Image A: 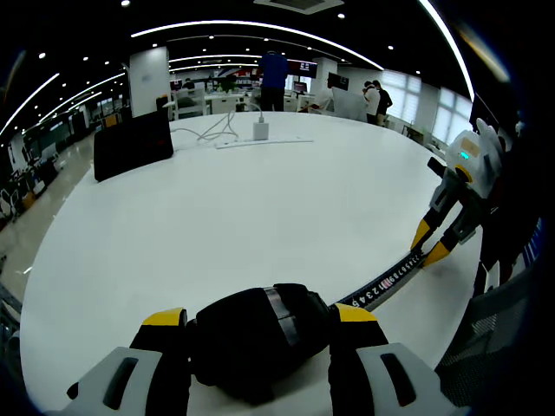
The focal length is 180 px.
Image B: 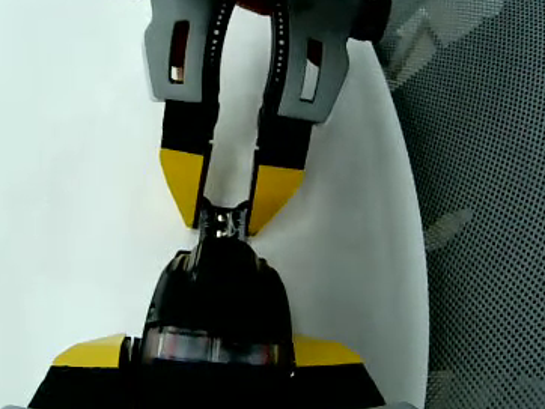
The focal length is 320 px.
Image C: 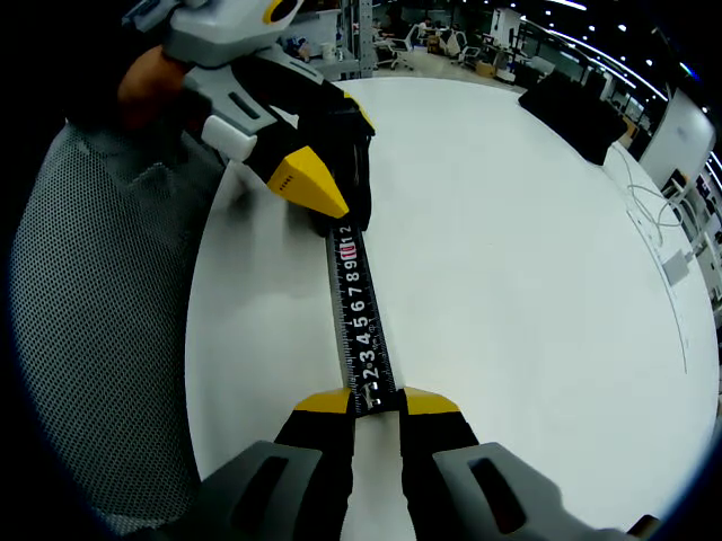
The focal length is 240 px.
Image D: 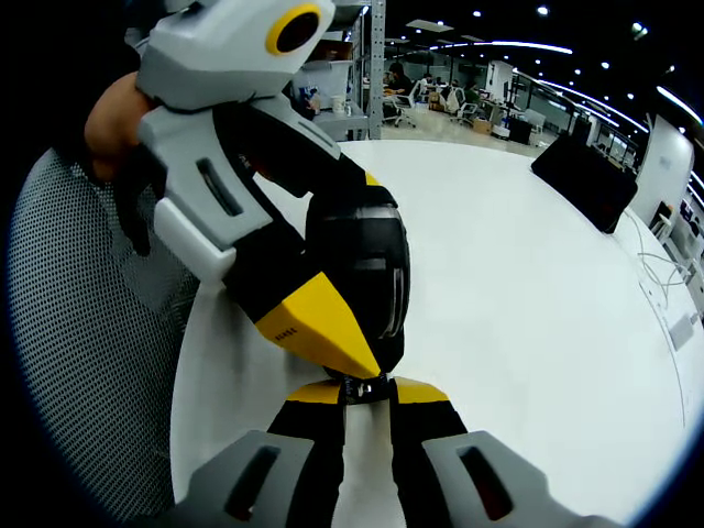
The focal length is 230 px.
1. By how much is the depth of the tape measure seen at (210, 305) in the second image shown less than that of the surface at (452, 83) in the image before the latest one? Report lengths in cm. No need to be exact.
29 cm
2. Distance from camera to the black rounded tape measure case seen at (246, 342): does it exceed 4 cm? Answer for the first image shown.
yes
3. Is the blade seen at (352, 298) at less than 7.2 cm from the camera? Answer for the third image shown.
no
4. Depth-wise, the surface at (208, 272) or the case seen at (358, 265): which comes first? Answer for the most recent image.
the surface at (208, 272)
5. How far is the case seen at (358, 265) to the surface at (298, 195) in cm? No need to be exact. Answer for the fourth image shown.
9 cm
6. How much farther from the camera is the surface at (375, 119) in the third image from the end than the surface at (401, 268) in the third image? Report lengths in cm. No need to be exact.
7 cm
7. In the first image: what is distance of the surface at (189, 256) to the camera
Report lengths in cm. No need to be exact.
19 cm
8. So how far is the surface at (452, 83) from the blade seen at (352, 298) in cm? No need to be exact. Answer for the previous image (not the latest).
54 cm
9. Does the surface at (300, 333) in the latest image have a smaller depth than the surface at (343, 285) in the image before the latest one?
yes
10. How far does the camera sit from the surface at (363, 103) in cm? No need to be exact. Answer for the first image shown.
142 cm
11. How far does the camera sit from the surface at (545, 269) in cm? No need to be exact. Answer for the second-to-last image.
16 cm
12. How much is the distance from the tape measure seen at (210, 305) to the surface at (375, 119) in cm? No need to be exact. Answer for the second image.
20 cm
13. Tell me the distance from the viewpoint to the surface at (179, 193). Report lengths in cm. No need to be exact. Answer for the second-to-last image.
18 cm
